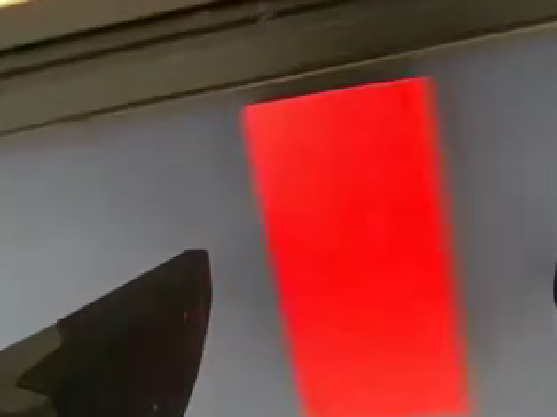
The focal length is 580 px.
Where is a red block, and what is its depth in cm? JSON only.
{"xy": [345, 155], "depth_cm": 9.0}
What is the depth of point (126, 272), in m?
0.117
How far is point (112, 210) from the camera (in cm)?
11.5
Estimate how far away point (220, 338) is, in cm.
11.9
